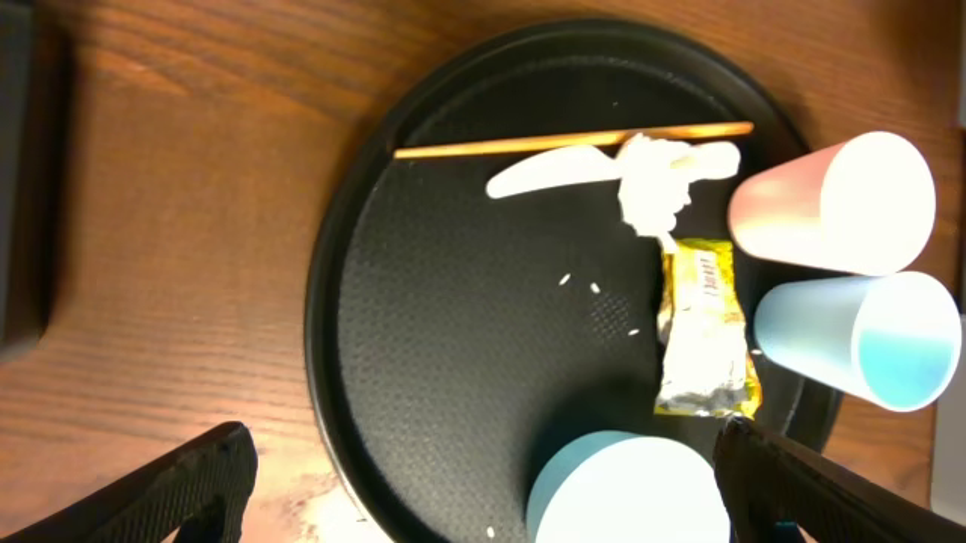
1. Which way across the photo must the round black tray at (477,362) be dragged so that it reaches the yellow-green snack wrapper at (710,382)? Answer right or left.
right
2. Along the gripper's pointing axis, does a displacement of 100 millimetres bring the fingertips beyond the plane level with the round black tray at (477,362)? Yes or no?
no
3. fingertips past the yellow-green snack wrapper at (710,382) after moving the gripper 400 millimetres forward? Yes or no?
yes
